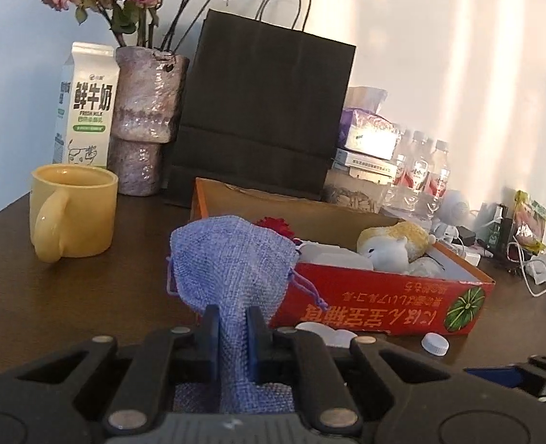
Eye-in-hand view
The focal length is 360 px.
- sensor-to-point <312, 212> distance: 51.8 cm
- sensor-to-point <385, 395> distance: 6.8 cm
- sensor-to-point <235, 299> distance: 14.2 cm
- sensor-to-point <512, 350> distance: 36.5 cm
- sensor-to-point <392, 29> distance: 65.7 cm
- sensor-to-point <424, 167> distance: 72.5 cm
